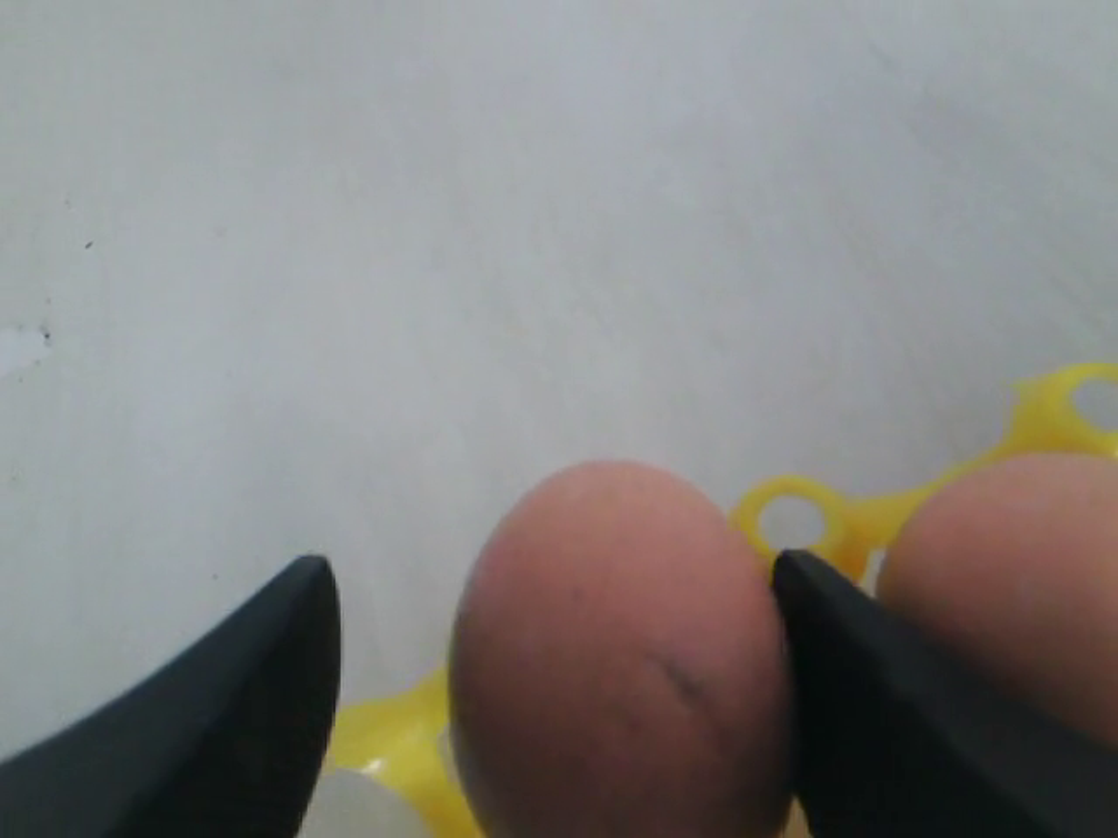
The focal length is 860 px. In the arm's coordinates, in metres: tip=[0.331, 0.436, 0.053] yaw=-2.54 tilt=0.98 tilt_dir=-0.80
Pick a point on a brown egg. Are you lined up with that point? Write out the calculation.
Brown egg: pixel (621, 655)
Going straight down, the gripper lands at: (552, 612)
Offset right in the picture: about 0.013 m
Offset up in the picture: about -0.013 m
Picture right, in the arm's axes = (cos(yaw), sin(yaw)) = (cos(-2.54), sin(-2.54)) = (-0.824, -0.566)
Picture up, in the arm's axes = (-sin(yaw), cos(yaw)) = (0.566, -0.824)
Move = offset right * picture right + offset up * picture up = 0.013 * (-0.824, -0.566) + (-0.013) * (0.566, -0.824) = (-0.018, 0.003) m
Target = tip + move = (0.331, 0.436) + (-0.018, 0.003) = (0.313, 0.439) m
Distance to move = sqrt((-0.018)^2 + 0.003^2) = 0.018 m
Lined up (within 0.02 m)? 0.018 < 0.02, so yes
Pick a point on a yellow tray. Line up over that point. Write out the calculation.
Yellow tray: pixel (795, 517)
Going straight down, the gripper lands at: (552, 612)
Offset right in the picture: about 0.038 m
Offset up in the picture: about 0.034 m
Picture right, in the arm's axes = (cos(yaw), sin(yaw)) = (cos(-2.54), sin(-2.54)) = (-0.824, -0.566)
Picture up, in the arm's axes = (-sin(yaw), cos(yaw)) = (0.566, -0.824)
Move = offset right * picture right + offset up * picture up = 0.038 * (-0.824, -0.566) + 0.034 * (0.566, -0.824) = (-0.012, -0.050) m
Target = tip + move = (0.331, 0.436) + (-0.012, -0.050) = (0.319, 0.386) m
Distance to move = sqrt((-0.012)^2 + (-0.050)^2) = 0.051 m
Lined up before moving (within 0.02 m)? 0.051 >= 0.02, so no
